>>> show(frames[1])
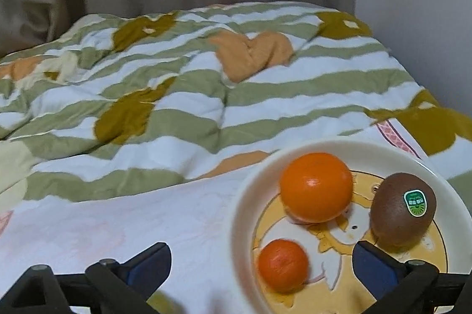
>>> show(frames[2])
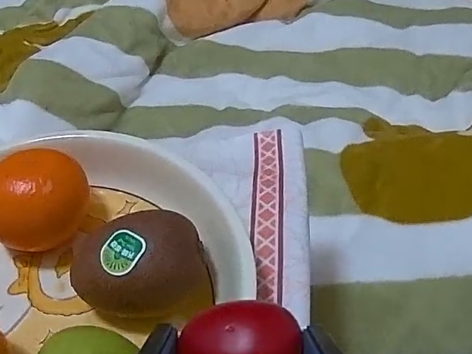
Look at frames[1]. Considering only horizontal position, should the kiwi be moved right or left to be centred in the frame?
left
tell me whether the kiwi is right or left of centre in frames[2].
left
